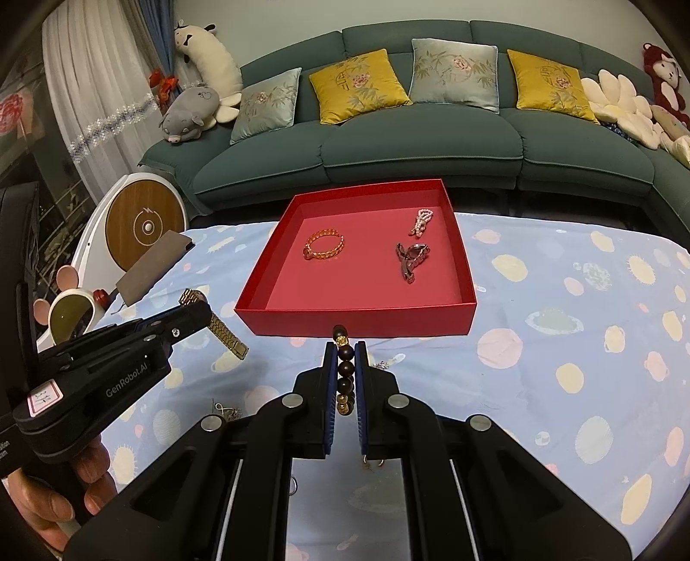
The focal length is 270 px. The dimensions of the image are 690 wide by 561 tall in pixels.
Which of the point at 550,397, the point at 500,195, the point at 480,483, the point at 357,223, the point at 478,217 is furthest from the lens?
the point at 500,195

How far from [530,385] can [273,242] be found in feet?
1.131

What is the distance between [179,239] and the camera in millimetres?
514

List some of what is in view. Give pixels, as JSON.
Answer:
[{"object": "small mirror", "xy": [71, 317]}, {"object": "dark bead bracelet", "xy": [345, 371]}, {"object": "band", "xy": [223, 333]}]

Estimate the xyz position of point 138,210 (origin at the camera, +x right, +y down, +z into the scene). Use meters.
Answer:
(-0.906, -0.303, 0.876)

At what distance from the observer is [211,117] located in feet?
3.698

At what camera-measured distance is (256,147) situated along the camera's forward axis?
40.24 inches

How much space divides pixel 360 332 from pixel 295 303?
103 mm

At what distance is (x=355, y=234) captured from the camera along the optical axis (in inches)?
15.36

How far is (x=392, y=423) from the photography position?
0.068m

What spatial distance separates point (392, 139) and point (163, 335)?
86.5 cm

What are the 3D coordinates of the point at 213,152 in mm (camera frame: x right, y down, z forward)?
(-707, -684, 1178)

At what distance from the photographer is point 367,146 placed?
80.8cm

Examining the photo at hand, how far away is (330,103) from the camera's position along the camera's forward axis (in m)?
1.018

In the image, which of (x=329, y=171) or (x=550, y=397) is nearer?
(x=550, y=397)

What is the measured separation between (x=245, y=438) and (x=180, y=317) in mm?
107

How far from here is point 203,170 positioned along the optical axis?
3.549ft

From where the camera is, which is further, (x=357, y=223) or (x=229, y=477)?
(x=357, y=223)
